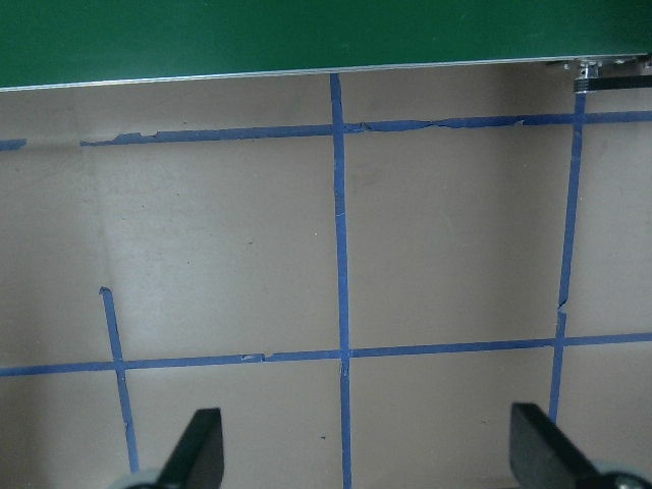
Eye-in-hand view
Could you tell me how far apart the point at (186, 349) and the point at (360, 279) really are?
20.2 cm
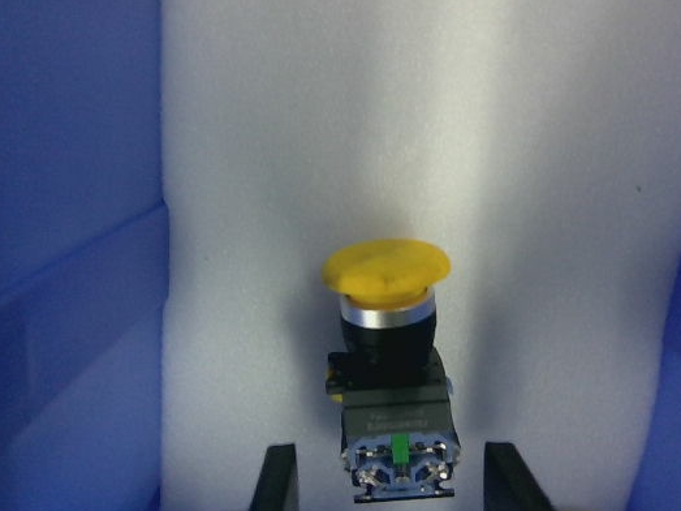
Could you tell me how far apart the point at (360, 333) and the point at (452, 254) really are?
4.5 cm
